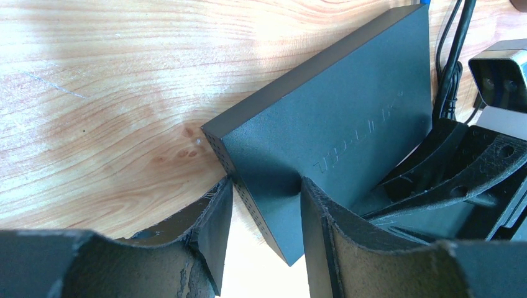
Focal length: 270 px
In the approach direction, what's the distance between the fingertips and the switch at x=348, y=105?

36 mm more.

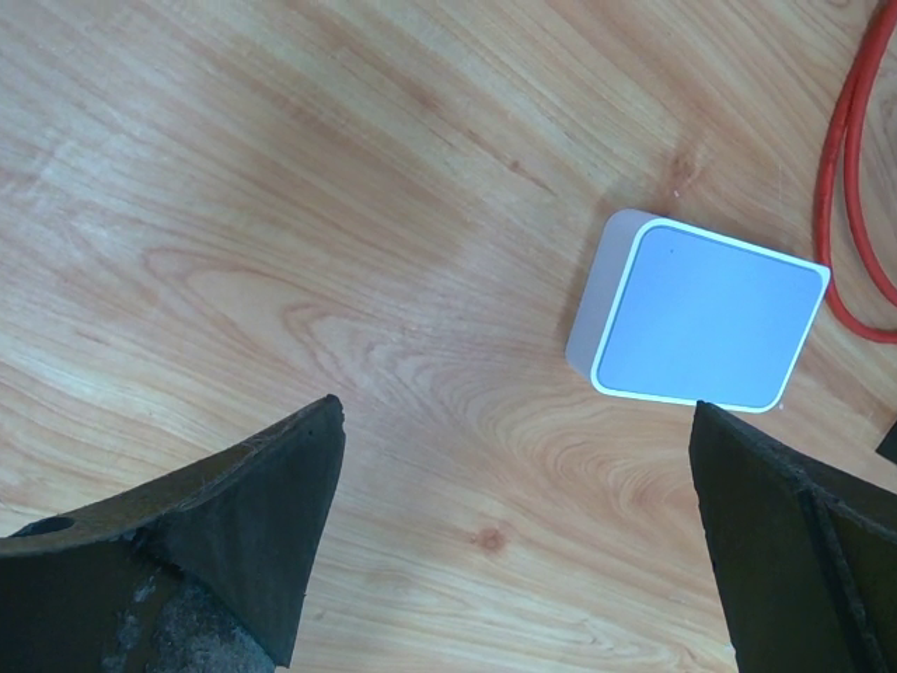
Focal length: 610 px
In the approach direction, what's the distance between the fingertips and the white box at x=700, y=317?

77 mm more.

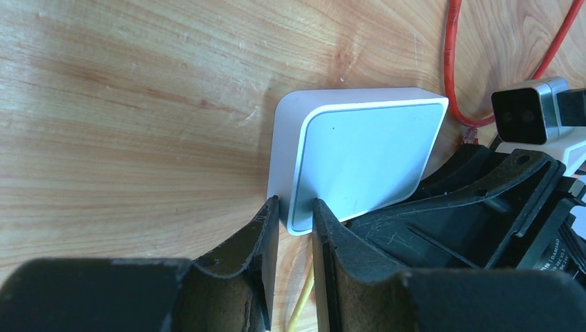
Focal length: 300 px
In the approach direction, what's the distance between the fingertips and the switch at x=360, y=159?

18 mm more.

